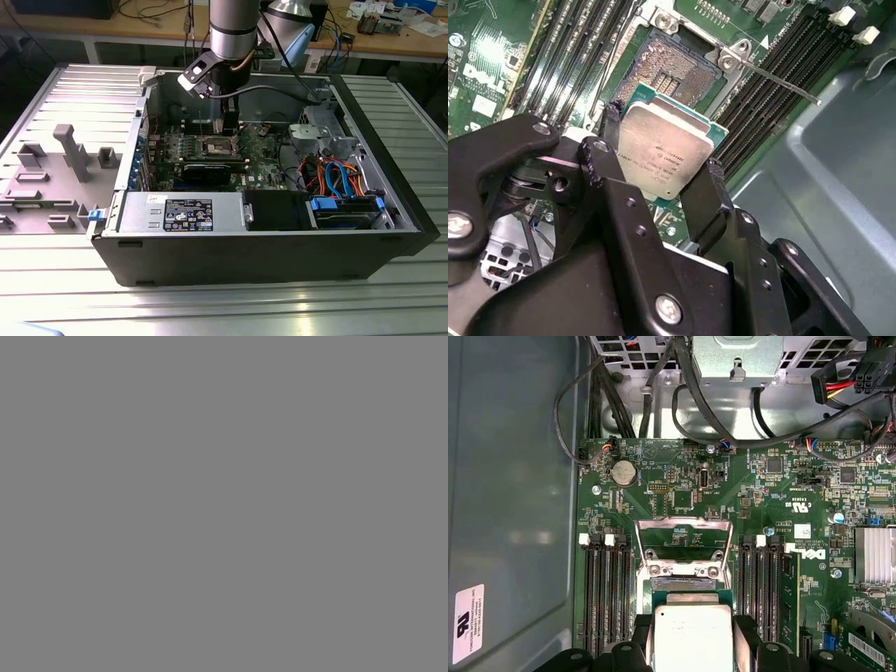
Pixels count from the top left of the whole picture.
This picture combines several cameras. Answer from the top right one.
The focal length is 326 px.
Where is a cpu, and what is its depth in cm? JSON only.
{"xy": [662, 155], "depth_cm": 15.1}
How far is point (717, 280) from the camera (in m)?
0.089
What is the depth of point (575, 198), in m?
0.109
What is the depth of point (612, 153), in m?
0.114
